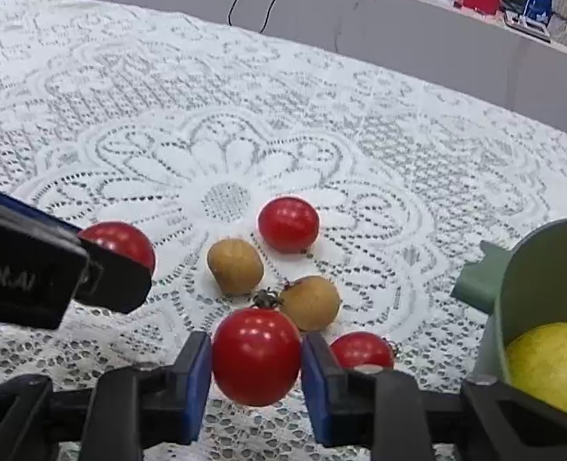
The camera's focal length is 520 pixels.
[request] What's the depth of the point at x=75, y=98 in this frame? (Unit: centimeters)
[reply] Close to 38.8cm.
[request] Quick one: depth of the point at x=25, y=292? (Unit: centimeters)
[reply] The depth is 9.3cm.
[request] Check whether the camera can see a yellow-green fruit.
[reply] yes
